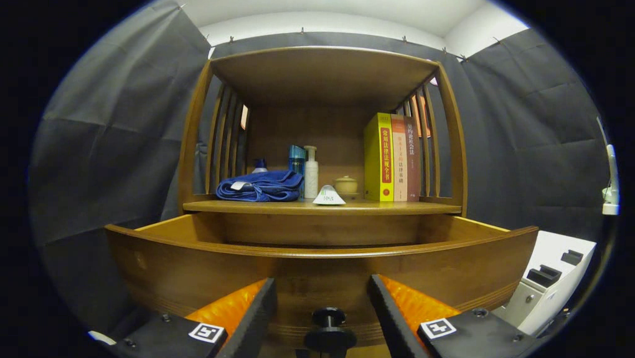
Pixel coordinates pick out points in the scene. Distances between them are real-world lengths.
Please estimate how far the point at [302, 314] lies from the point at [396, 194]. 17.3 inches
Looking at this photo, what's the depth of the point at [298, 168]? 24.3 inches
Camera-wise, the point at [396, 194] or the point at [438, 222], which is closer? The point at [438, 222]
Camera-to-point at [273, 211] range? 12.6 inches
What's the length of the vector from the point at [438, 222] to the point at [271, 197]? 14.3 inches
